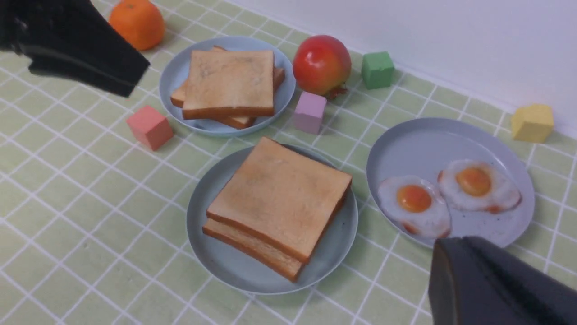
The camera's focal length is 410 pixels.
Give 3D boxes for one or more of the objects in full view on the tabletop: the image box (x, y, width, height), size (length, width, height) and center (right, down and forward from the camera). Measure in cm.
1. yellow cube: [511, 104, 43, 39]; [3.7, 3.3, 3.5]; [30.6, -4.8, 51.3] cm
2. purple cube: [293, 92, 34, 42]; [3.6, 3.5, 3.7]; [2.8, -6.1, 52.9] cm
3. red pomegranate: [293, 35, 59, 64]; [7.2, 5.0, 7.8]; [4.4, -11.7, 54.4] cm
4. green cube: [361, 51, 33, 38]; [3.8, 3.6, 3.5]; [12.3, -12.8, 57.7] cm

